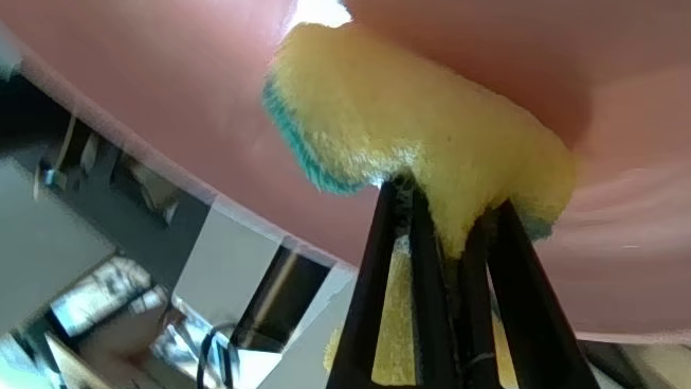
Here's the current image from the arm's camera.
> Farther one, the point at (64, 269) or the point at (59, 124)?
The point at (64, 269)
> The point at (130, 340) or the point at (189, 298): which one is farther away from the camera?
The point at (130, 340)
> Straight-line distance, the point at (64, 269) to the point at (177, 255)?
1.44 m
